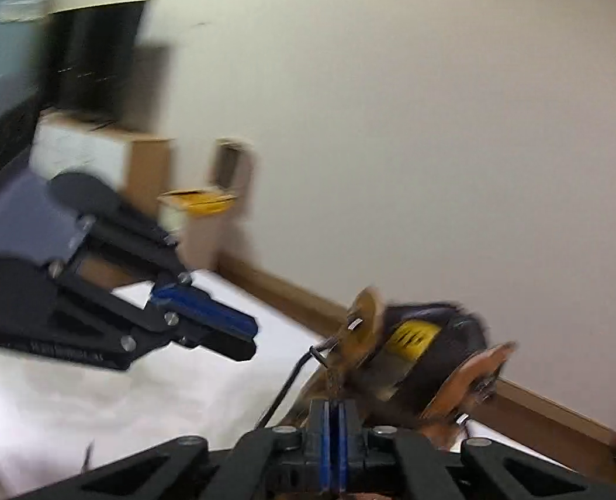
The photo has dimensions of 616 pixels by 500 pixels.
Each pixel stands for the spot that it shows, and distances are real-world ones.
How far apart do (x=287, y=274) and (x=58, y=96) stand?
1991mm

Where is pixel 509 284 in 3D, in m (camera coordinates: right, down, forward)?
(0.809, 0.123, 1.612)

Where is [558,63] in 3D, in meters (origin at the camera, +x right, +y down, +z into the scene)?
(0.927, -0.748, 1.345)

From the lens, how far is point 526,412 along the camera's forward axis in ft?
5.375

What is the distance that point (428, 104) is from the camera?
162.7 centimetres

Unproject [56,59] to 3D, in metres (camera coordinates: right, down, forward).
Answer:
(-1.696, -1.357, 2.388)

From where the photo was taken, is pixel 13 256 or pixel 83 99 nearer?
pixel 13 256

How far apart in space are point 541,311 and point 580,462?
66.2 centimetres

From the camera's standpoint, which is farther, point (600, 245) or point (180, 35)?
point (180, 35)

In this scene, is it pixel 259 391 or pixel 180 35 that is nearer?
pixel 259 391

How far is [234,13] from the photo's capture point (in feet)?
6.355

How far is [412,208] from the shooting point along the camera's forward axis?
1.750 metres

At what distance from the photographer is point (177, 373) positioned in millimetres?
394

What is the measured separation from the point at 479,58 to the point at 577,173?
58.2 centimetres

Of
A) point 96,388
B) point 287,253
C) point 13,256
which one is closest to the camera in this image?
point 13,256

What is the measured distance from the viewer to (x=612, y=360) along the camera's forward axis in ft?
4.690

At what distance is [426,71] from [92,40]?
1.975 meters

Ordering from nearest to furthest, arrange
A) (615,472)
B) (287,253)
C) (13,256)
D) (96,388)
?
(13,256)
(96,388)
(615,472)
(287,253)

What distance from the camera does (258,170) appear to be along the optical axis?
6.754 feet

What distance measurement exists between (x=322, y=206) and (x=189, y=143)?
0.847m

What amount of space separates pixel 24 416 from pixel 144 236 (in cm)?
20.9

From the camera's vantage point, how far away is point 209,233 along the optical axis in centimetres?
207.7

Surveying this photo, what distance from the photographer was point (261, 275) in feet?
7.151
